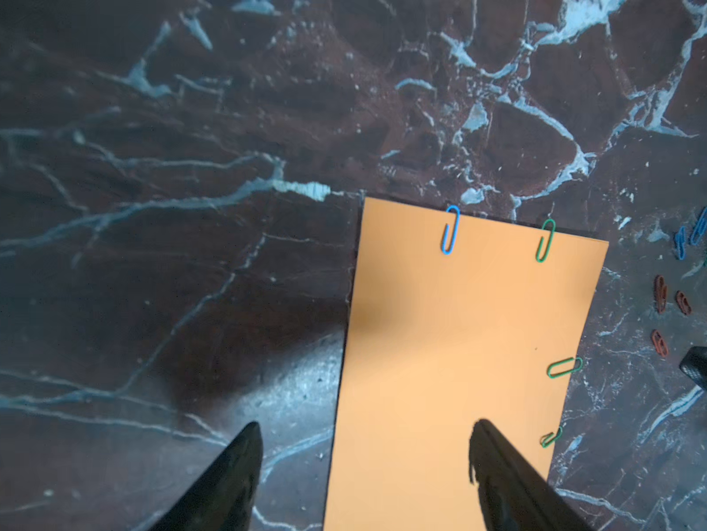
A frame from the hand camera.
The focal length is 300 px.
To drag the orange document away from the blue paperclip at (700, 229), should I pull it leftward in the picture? yes
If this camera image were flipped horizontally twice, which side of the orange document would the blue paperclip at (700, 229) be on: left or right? right
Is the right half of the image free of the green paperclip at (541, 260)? no
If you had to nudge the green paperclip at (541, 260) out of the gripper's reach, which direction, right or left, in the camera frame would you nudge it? right
